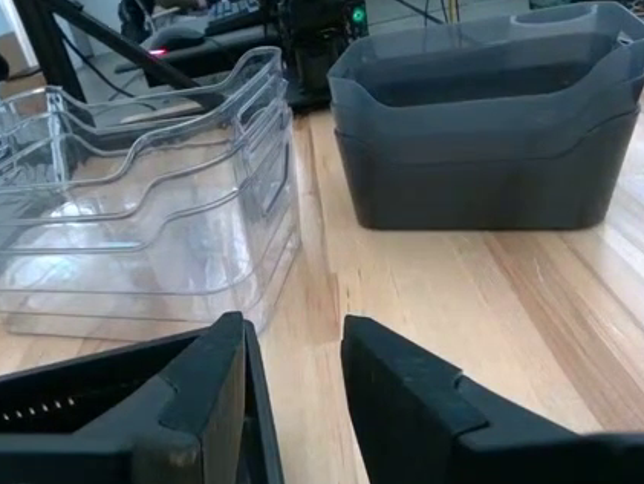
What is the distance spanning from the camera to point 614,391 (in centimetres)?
25.9

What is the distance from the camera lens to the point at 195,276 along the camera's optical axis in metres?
0.282

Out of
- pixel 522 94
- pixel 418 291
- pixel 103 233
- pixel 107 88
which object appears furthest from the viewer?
pixel 107 88

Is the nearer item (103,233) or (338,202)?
(103,233)

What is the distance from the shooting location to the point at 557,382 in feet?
0.879

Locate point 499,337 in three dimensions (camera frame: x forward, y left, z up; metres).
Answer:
(0.298, -0.099, -0.055)

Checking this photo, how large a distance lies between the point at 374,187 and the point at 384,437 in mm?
318

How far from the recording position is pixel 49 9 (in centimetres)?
60.8

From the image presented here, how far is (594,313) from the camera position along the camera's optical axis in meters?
0.306

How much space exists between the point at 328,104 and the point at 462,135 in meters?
0.401

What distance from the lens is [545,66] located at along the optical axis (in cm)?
43.7

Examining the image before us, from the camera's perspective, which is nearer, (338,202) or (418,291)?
(418,291)

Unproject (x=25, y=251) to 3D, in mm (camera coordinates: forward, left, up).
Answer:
(288, 185, -6)

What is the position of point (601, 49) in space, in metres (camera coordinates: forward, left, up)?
(0.409, -0.211, 0.146)

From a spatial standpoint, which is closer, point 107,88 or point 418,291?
point 418,291

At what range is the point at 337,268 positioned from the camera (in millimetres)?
375

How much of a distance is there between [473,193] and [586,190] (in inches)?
2.78

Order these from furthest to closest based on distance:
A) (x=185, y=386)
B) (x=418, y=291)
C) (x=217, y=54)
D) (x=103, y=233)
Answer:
(x=217, y=54) → (x=418, y=291) → (x=103, y=233) → (x=185, y=386)

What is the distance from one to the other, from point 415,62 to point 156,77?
0.402 m

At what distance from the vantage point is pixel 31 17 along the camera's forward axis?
1.982ft

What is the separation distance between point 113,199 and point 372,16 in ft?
3.189

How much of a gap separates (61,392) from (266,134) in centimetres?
18.6

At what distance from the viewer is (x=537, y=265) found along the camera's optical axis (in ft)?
1.147
